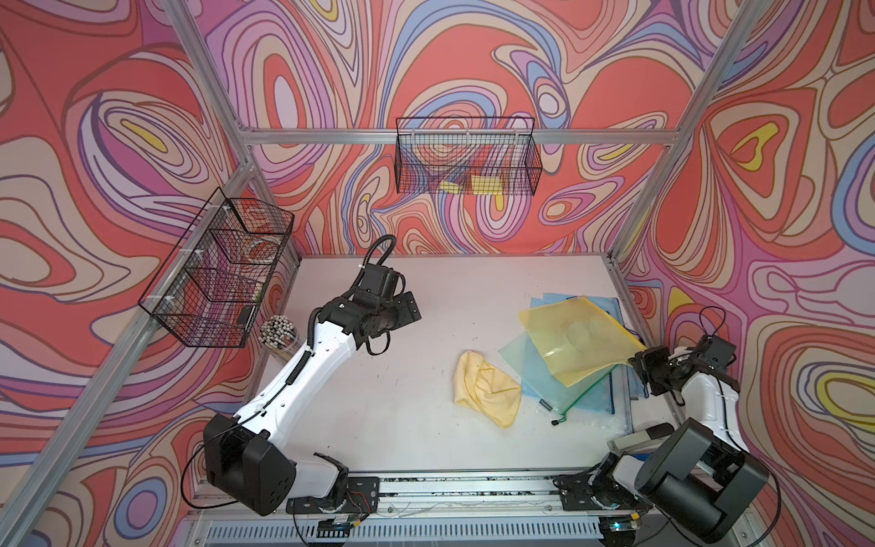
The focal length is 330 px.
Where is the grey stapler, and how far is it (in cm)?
(649, 436), 78.6 cm
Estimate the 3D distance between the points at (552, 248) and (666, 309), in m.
0.42
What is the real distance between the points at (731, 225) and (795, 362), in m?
0.32
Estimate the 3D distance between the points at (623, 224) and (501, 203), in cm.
44.5
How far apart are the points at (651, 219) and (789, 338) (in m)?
0.53
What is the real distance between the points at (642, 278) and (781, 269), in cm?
45.5
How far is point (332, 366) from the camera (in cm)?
50.2
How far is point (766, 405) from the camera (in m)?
0.69
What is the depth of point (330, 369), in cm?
50.2
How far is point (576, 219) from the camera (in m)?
1.16
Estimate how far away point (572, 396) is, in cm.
87.5
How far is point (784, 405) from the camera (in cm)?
65.2
